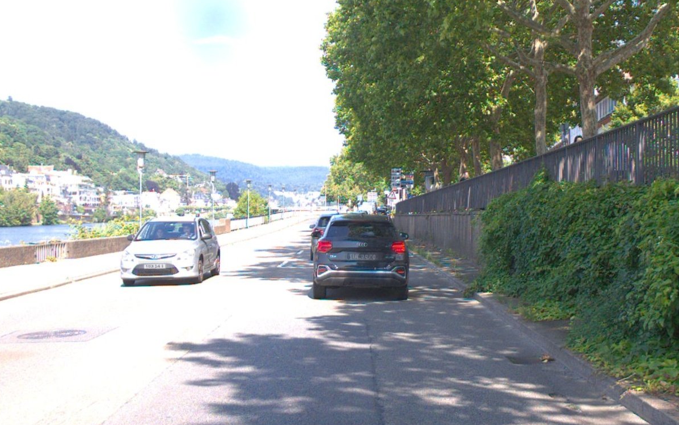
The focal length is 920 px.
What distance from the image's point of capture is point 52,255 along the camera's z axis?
3004cm

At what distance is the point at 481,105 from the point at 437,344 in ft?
94.1

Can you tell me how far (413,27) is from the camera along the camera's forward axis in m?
26.7

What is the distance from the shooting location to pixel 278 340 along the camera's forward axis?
11.4 meters

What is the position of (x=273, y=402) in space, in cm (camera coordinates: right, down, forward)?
(-54, 149, 757)

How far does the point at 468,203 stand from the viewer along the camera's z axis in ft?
97.3

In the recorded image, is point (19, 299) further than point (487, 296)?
Yes

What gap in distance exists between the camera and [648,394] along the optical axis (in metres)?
7.34

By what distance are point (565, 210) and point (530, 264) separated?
3301mm

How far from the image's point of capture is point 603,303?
9822mm

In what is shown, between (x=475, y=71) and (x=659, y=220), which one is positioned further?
(x=475, y=71)

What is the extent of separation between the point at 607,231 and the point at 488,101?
28541 millimetres

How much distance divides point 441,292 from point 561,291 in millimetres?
4554

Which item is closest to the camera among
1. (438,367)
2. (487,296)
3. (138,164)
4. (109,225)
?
(438,367)

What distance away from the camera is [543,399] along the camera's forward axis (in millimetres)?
7991

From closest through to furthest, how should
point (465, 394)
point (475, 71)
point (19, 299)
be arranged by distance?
point (465, 394), point (19, 299), point (475, 71)

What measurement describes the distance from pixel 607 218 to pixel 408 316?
13.2 feet

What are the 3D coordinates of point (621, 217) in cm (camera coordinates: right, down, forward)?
(339, 6, 1086)

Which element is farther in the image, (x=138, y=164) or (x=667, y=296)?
(x=138, y=164)

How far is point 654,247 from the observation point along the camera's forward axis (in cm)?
854

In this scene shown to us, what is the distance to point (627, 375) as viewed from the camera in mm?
8038

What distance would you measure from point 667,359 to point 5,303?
13312 mm

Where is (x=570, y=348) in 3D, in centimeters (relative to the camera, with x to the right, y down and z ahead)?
(253, 142, 988)
